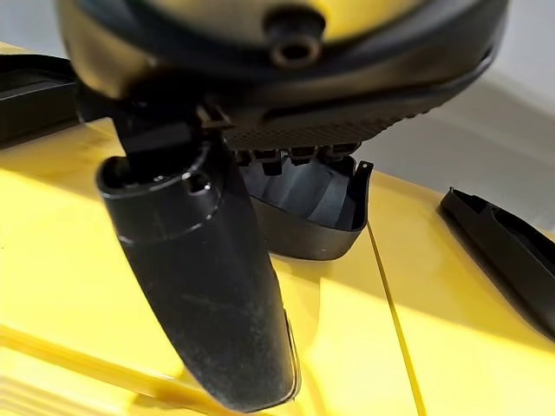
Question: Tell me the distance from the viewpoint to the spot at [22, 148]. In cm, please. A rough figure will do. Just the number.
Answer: 23

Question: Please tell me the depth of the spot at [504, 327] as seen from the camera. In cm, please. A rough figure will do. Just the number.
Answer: 22

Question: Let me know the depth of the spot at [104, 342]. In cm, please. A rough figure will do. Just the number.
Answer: 13

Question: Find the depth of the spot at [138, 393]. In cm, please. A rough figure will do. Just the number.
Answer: 12

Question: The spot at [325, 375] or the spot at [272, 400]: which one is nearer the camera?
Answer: spot at [272, 400]

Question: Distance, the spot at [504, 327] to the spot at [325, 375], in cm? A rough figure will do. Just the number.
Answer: 18

